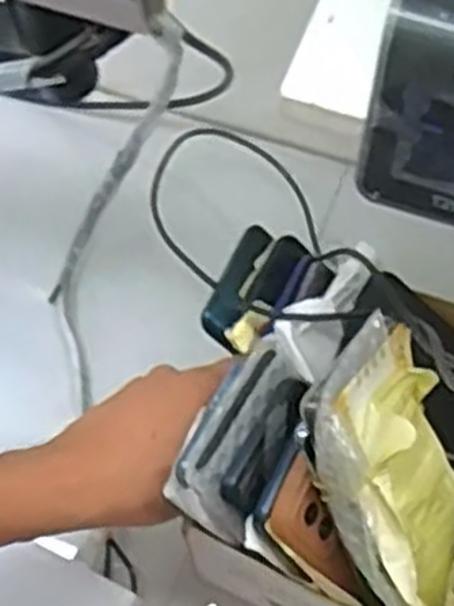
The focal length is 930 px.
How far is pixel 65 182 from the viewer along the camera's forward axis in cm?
76.2

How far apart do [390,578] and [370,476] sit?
5.0 cm

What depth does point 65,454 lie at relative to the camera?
0.457 m

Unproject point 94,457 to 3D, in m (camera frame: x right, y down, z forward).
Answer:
(-0.065, 0.076, 0.455)

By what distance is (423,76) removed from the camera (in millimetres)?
309

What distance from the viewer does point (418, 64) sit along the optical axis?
30.7 centimetres

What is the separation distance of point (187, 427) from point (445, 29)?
0.244m

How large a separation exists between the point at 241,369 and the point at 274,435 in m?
0.040

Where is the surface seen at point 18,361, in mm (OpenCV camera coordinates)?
(-174, 50, 790)

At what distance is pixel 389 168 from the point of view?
335mm

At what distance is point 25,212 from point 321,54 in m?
0.417

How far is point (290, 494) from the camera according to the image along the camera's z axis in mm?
438

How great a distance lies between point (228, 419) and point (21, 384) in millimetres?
380

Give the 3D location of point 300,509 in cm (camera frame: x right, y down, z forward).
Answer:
(3.5, 9.9, 43.9)

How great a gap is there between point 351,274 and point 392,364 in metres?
0.085

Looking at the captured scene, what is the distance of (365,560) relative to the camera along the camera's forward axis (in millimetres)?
430

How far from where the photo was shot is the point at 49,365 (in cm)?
79.1

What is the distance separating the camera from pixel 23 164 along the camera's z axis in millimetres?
752
